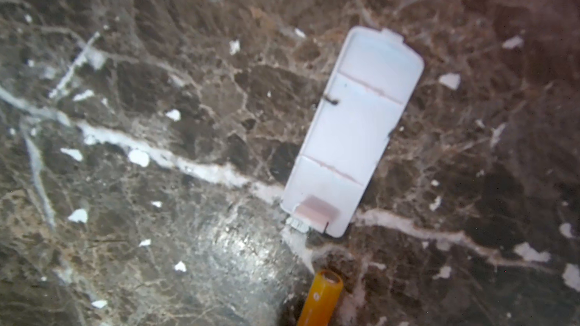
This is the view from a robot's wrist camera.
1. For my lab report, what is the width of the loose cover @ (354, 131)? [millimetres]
About 26 mm
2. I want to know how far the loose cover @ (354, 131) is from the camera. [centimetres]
About 8.3 cm
